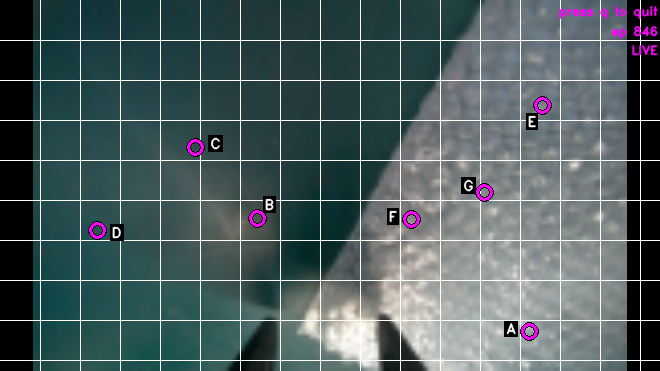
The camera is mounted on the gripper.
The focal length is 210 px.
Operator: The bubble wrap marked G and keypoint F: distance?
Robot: approximately 1.2 inches
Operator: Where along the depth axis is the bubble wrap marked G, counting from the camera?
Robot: approximately 3.3 inches
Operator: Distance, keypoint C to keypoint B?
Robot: approximately 1.4 inches
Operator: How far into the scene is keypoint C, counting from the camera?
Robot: approximately 3.1 inches
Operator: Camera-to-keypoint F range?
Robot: approximately 3.5 inches
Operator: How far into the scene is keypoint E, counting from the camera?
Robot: approximately 2.9 inches
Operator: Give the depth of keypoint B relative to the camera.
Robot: approximately 3.6 inches
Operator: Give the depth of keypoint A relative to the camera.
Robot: approximately 4.2 inches
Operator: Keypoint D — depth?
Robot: approximately 3.5 inches
